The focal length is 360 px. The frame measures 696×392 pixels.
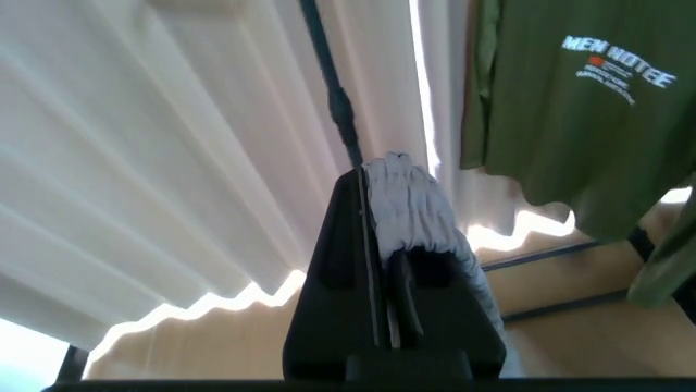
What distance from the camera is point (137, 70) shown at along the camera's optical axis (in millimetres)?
625

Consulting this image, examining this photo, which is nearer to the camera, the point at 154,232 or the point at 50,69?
the point at 50,69

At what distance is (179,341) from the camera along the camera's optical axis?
4.220ft

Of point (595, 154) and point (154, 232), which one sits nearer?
point (595, 154)

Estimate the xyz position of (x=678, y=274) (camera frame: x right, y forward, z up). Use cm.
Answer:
(60.9, 63.4, -14.6)

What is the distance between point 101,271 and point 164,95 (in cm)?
66.6

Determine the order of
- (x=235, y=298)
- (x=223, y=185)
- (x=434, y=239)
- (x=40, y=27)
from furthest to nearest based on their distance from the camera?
(x=235, y=298) → (x=223, y=185) → (x=40, y=27) → (x=434, y=239)

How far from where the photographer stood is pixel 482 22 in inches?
23.66

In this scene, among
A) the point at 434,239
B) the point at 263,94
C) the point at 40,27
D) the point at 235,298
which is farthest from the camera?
the point at 235,298

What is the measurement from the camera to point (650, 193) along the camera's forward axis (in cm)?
59.5

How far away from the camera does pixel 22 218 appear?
32.22 inches

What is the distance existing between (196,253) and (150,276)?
190 mm

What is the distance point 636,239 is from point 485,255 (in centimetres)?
43.5

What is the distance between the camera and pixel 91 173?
0.758 meters

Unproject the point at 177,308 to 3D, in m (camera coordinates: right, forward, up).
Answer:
(-0.605, 1.311, -0.422)

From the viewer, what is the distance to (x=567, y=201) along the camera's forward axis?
76.9 centimetres

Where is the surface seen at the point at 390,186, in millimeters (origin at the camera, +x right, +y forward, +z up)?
(13, 96, 2)

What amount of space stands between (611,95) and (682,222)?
0.250 m

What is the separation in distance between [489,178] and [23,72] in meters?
1.008

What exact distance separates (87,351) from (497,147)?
1576mm

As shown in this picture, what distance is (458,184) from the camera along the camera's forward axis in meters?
0.951

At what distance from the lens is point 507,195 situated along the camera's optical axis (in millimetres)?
1021

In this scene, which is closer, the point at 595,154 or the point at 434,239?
the point at 434,239
